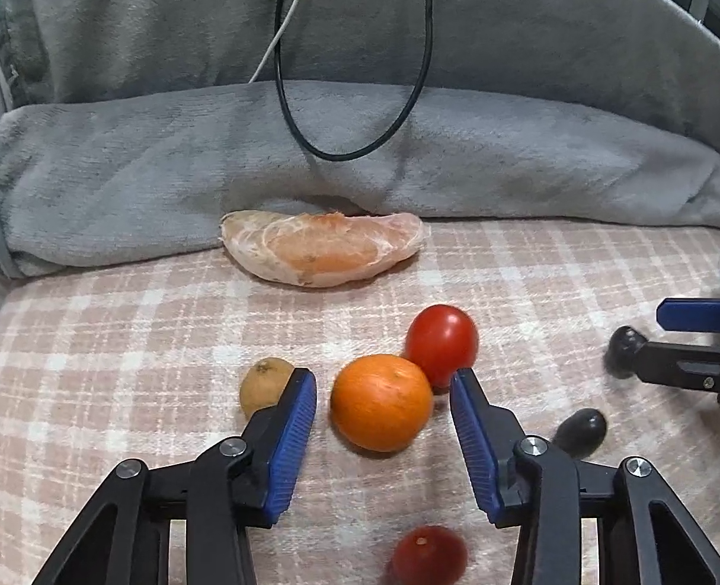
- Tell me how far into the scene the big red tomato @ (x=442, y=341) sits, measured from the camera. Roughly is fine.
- 13 centimeters
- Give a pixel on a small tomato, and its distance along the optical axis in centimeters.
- (x=428, y=559), 9 centimeters
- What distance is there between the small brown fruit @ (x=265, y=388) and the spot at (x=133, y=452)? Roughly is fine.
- 7 centimeters
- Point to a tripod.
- This image doesn't seem to have a tripod in it.
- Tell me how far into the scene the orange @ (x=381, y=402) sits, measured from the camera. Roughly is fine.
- 11 centimeters
